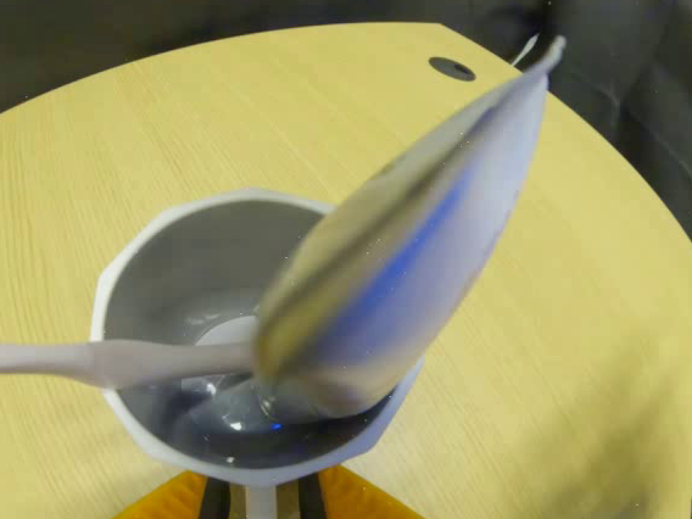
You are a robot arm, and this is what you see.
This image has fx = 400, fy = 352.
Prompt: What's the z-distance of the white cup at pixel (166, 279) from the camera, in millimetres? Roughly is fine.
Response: Depth: 99 mm.

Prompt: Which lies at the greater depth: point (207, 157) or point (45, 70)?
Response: Point (45, 70) sits farther back.

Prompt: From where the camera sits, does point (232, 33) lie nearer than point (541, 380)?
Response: No

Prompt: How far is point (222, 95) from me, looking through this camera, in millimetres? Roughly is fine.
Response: I'd say 299 mm.

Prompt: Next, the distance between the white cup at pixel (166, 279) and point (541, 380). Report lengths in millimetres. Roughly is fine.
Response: Around 237 mm, point to point.

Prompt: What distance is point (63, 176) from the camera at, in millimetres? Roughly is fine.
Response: Point (63, 176) sits about 228 mm away.

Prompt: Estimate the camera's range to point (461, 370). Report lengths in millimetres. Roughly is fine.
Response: Roughly 217 mm from the viewpoint.

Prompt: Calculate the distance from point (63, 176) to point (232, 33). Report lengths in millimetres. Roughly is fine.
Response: Estimated: 340 mm.

